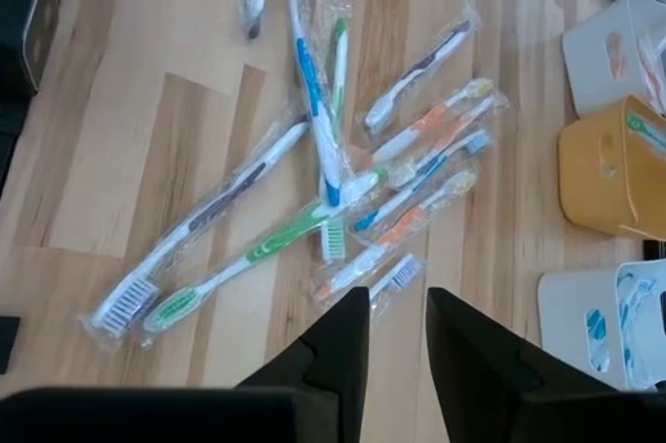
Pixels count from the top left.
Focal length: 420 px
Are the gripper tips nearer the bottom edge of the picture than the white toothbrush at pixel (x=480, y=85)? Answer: Yes.
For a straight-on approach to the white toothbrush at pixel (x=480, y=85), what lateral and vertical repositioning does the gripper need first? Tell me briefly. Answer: 10.6 cm right and 4.8 cm up, roughly.
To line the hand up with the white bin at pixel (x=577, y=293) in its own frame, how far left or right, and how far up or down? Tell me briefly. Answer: Go 20.1 cm right and 14.1 cm down.
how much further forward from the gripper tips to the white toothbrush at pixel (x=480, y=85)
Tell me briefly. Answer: The white toothbrush at pixel (x=480, y=85): 33.2 cm.
